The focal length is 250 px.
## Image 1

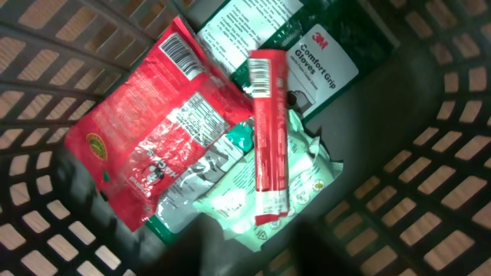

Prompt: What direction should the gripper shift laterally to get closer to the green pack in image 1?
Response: right

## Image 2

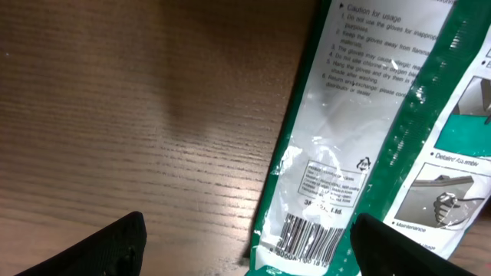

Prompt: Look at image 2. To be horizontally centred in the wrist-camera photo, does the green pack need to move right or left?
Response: left

